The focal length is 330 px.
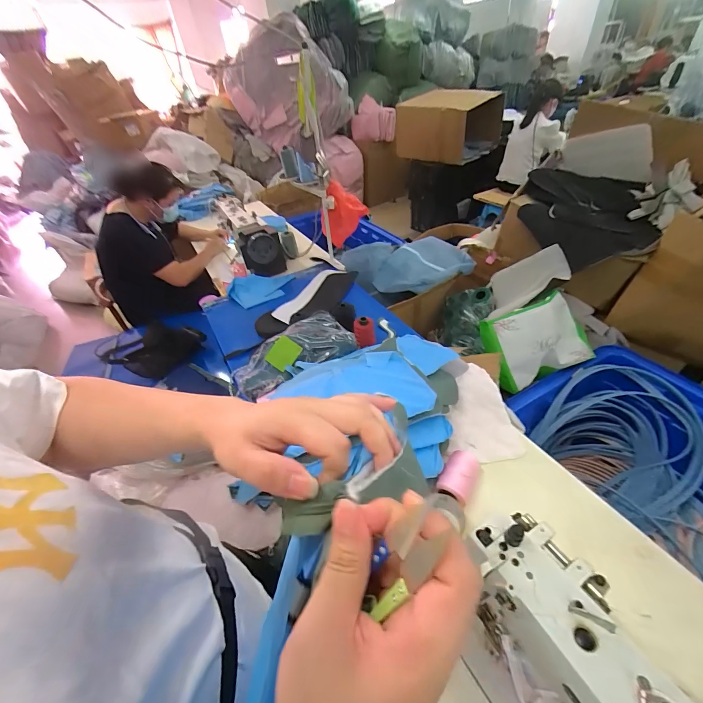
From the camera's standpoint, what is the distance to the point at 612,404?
3.448 feet

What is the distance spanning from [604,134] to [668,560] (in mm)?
1492

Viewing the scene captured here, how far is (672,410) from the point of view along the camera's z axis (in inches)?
39.13

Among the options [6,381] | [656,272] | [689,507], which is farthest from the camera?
[656,272]

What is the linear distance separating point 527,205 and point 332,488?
4.621 ft

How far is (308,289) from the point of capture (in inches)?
48.75

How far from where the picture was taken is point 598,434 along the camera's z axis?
1.18m

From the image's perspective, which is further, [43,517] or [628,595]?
[628,595]

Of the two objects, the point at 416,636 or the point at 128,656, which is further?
the point at 128,656

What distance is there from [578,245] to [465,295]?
1.486 feet

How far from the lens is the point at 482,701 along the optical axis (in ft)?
1.55

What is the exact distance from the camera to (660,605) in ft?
1.76

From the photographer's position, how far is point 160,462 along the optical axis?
0.92 m

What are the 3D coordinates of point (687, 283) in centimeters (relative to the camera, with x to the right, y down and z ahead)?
(105.4, -21.3, 104.7)

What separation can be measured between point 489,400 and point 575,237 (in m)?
0.86

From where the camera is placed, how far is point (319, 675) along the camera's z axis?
154 mm

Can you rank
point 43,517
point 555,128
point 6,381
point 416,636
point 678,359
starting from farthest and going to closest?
point 555,128
point 678,359
point 6,381
point 43,517
point 416,636

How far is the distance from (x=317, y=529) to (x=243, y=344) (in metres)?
0.92

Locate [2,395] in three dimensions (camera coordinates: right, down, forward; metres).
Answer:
(-0.290, 0.037, 0.277)

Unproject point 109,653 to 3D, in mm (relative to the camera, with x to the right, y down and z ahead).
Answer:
(-154, 192, 212)

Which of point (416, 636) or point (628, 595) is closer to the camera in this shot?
point (416, 636)

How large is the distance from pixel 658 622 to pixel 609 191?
1424 millimetres

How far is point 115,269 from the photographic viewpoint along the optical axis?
141.9 cm
